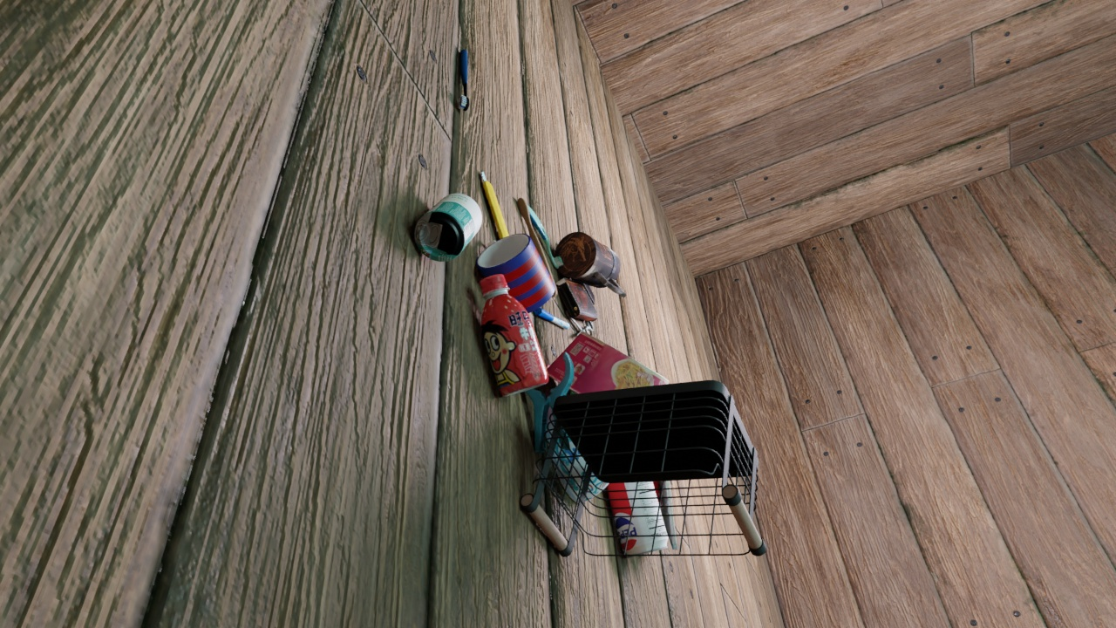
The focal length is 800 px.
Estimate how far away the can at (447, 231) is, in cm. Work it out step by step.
Edge pixels: (421, 254), (476, 202)
Physical size parallel to the image plane ≈ 8.3 cm
Size in the image = √((476 - 421)² + (254 - 202)²) = 76 px
Depth = focal length × physical size / size in the image = 800 × 8.3 / 76 = 87.4 cm
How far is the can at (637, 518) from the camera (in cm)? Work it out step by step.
Edge pixels: (628, 482), (647, 553)
Physical size parallel to the image plane ≈ 11.0 cm
Size in the image = √((647 - 628)² + (553 - 482)²) = 73 px
Depth = focal length × physical size / size in the image = 800 × 11.0 / 73 = 120.5 cm
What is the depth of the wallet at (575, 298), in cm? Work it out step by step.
Edge pixels: (577, 282), (577, 320)
Physical size parallel to the image plane ≈ 6.6 cm
Size in the image = 320 - 282 = 38 px
Depth = focal length × physical size / size in the image = 800 × 6.6 / 38 = 138.9 cm
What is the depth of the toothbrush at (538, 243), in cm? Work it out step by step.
Edge pixels: (518, 198), (556, 277)
Physical size parallel to the image plane ≈ 13.9 cm
Size in the image = √((556 - 518)² + (277 - 198)²) = 88 px
Depth = focal length × physical size / size in the image = 800 × 13.9 / 88 = 126.4 cm
